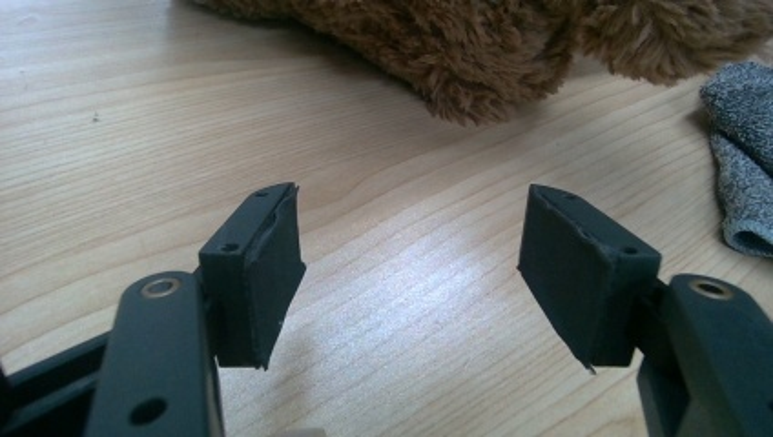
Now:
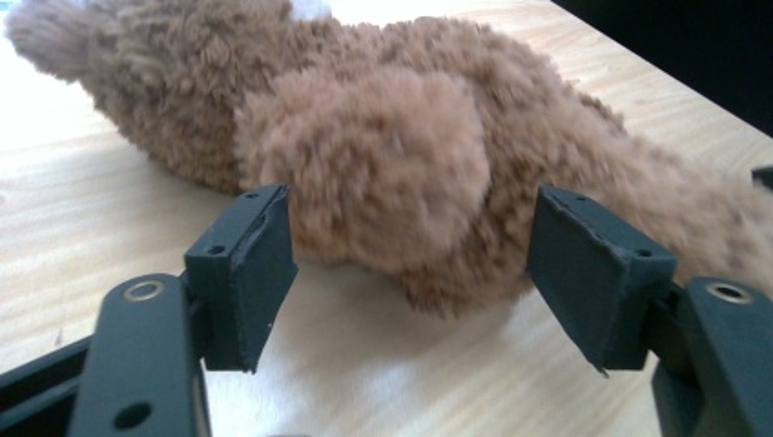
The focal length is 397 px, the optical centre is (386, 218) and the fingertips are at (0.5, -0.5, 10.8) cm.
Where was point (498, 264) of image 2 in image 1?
[520, 32]
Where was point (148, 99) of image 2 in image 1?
out of view
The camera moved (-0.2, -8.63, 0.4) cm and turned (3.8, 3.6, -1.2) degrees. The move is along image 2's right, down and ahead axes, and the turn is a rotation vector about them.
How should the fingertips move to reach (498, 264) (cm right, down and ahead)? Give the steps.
Match in image 1: (520, 32)
Lens distortion: small
Without the rotation = (520, 32) rotated by (-3.8, -3.6, 1.2) degrees = (493, 69)
Disparity in y = 69 - 264 = -195 px
Pixels from centre = 69 - 218 = -149 px
Depth = (focal length × move down - pixels from centre × move ahead) / disparity = (397 × (-8.63) - (-149) × 0.4) / (-195) = (-3426.11 - (-59.6)) / (-195) = -3366.51 / (-195) = 17.3 cm
Right of the camera = (x - centre x) × depth / focal length = (498 - 386) × 17.3 / 397 = 4.9 cm
Down from the camera = (y - centre y) × depth / focal length = (264 - 218) × 17.3 / 397 = 2.0 cm
From the fingertips = (right, down, depth) - fingertips = (4.9, 2.0, 17.3) - (0.5, -0.5, 10.8) = (4.4, 2.5, 6.5) cm
Would closing now pinch that exact spot? no
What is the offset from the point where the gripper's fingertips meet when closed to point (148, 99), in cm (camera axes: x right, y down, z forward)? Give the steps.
Match in image 1: out of view, so can't triangulate
Depth ≈ 18.8 cm
Right of the camera = (x - centre x) × depth / focal length = (148 - 386) × 18.8 / 397 = -11.3 cm
Down from the camera = (y - centre y) × depth / focal length = (99 - 218) × 18.8 / 397 = -5.6 cm
From the fingertips = (right, down, depth) - fingertips = (-11.3, -5.6, 18.8) - (0.5, -0.5, 10.8) = (-11.8, -5.1, 8.0) cm
Would closing now pinch that exact spot? no
